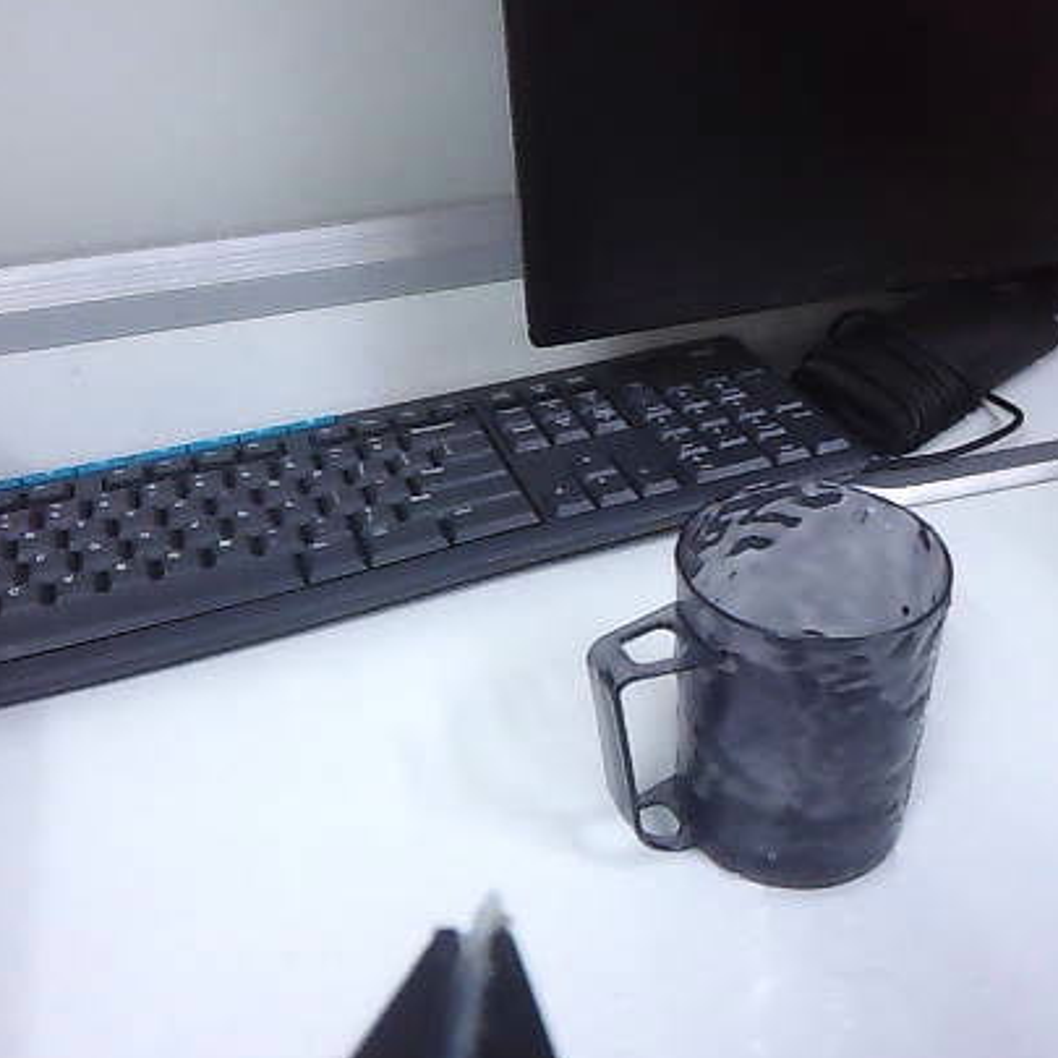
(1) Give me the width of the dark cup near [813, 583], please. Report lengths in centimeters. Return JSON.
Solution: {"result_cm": 9.2}
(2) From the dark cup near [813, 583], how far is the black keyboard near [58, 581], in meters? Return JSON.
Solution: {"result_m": 0.284}
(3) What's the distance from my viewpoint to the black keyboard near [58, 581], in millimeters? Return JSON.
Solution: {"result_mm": 454}
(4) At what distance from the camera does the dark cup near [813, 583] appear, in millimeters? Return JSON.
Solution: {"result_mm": 389}
